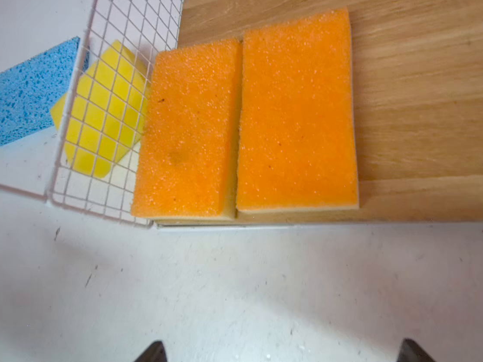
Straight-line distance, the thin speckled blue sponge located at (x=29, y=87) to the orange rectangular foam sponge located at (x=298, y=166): 30 cm.
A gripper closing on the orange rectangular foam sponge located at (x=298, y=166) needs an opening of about 7 cm.
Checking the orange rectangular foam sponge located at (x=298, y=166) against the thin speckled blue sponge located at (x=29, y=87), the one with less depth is the orange rectangular foam sponge.
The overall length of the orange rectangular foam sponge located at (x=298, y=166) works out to 11 cm.
